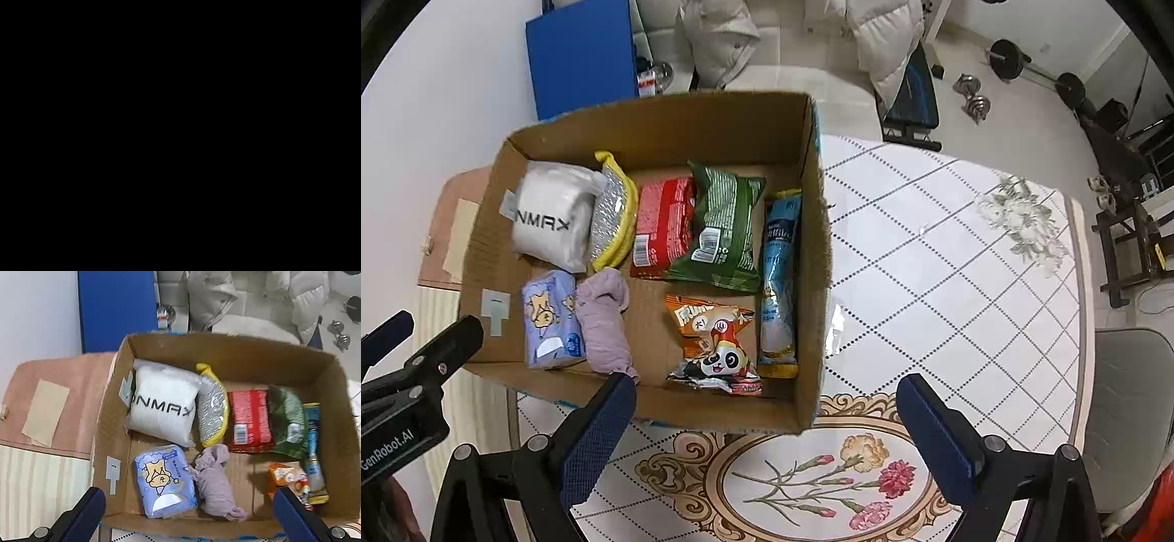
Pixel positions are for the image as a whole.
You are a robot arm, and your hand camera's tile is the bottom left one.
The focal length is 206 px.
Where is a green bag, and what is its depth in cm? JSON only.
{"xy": [286, 419], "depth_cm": 27.4}
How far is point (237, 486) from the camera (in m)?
0.298
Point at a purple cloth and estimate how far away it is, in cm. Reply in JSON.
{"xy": [217, 486], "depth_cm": 25.8}
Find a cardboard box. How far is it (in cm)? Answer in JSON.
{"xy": [338, 442], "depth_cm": 24.9}
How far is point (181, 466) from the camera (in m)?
0.273
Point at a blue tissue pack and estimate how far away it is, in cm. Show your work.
Location: (165, 482)
Endpoints: (156, 448), (174, 516)
Size in the image = √((174 - 156)² + (516 - 448)²) = 70 px
True size ≈ 9.7 cm
Depth = focal length · true size / size in the image = 206 · 9.7 / 70 = 28.5 cm
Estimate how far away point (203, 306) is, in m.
0.730
